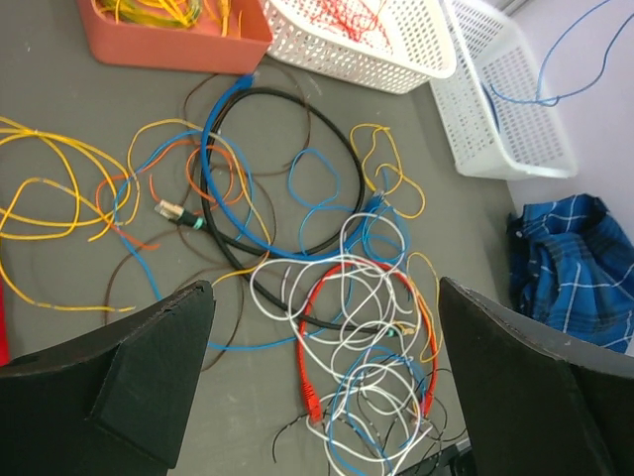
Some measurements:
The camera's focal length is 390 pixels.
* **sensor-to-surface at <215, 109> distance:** 16.2 inches
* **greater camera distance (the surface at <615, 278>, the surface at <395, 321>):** the surface at <615, 278>
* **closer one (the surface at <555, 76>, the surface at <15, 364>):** the surface at <15, 364>
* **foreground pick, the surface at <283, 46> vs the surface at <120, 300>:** the surface at <120, 300>
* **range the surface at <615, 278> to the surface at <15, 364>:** 30.2 inches
